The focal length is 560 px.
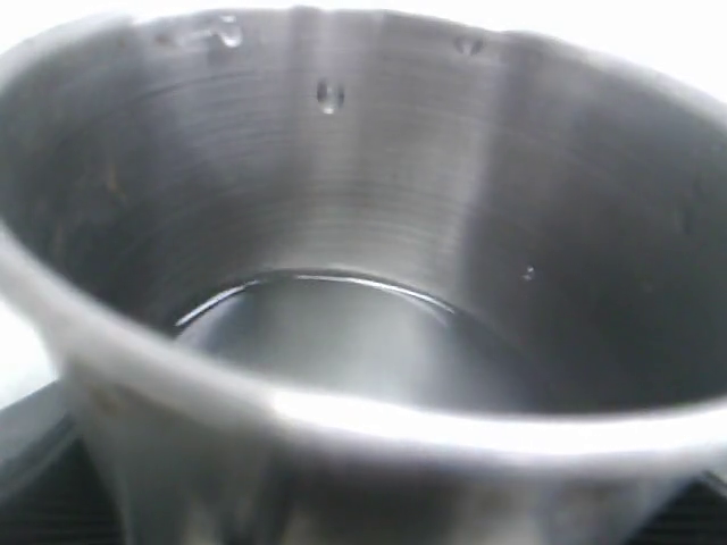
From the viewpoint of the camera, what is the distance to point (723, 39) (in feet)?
1.180

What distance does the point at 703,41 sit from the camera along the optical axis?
0.351 m

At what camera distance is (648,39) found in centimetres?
32.3

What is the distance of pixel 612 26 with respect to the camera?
0.993 ft

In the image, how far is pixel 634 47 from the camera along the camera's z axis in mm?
321

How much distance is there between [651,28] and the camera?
32.0 cm
